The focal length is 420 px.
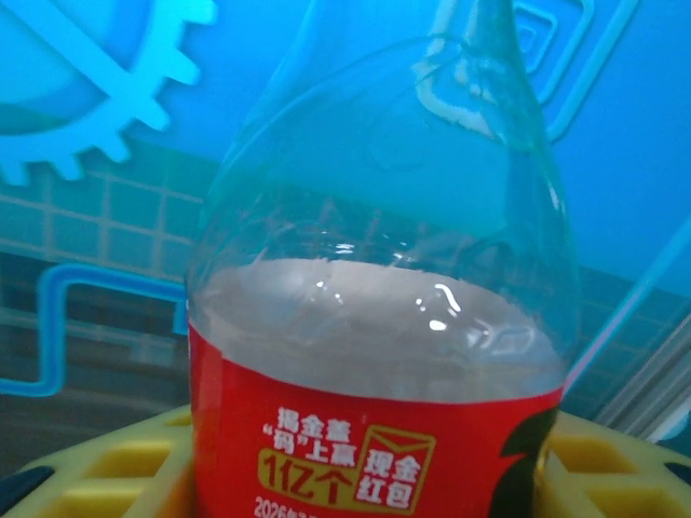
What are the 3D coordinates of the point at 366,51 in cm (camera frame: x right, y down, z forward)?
(1.3, -13.8, 27.4)

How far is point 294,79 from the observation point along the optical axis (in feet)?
0.890

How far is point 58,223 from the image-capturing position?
29.9cm

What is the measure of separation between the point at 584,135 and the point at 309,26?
20.2 cm

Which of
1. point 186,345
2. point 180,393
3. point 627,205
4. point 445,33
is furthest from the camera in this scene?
point 180,393

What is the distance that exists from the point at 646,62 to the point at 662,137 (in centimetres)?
5.8

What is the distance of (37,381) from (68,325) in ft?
0.244

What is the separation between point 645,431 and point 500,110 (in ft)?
1.137

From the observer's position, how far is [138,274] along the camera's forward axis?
32.5 centimetres

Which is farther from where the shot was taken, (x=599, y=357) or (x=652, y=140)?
(x=599, y=357)

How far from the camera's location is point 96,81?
25.7cm

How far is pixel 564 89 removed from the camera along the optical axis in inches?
10.94

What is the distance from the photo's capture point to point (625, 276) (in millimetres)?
358

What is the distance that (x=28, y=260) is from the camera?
0.311 m

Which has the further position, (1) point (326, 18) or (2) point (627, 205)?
(2) point (627, 205)

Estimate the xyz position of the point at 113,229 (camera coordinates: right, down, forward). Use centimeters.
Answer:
(-16.9, -2.5, 30.5)

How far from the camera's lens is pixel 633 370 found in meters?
0.414
